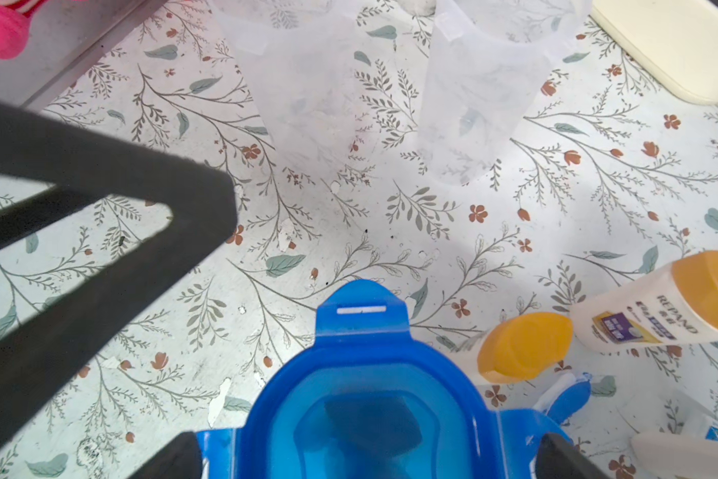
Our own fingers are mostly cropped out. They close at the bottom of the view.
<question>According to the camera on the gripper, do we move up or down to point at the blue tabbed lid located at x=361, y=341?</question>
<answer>Up</answer>
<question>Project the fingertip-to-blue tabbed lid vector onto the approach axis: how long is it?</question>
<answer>2.9 centimeters</answer>
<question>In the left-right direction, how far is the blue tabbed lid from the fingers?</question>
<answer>0.4 centimeters to the left</answer>
